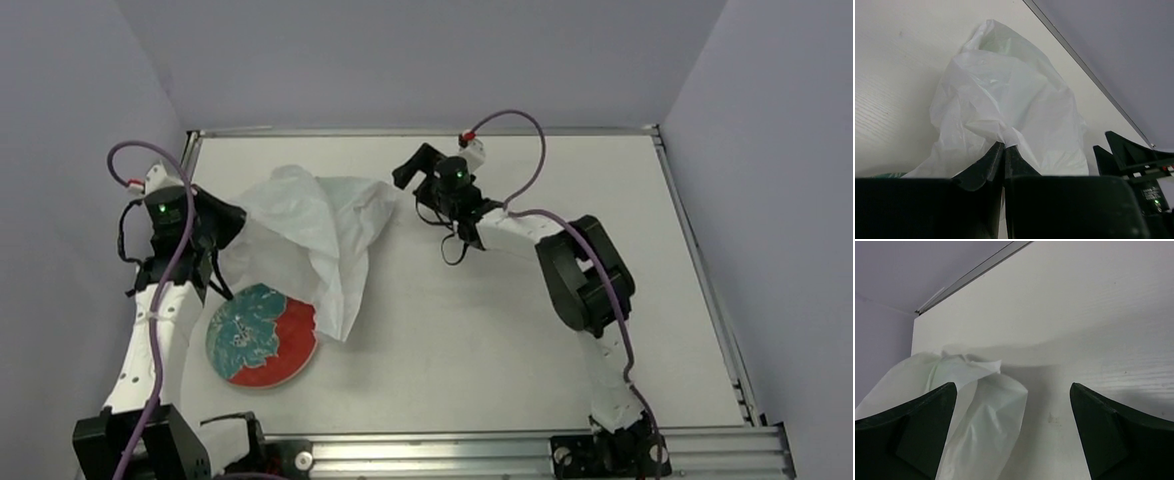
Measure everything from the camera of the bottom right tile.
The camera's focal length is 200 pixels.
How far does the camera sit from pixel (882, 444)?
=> Approximately 0.066 m
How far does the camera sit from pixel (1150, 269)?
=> Approximately 0.182 m
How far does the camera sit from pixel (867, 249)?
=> Approximately 0.380 m
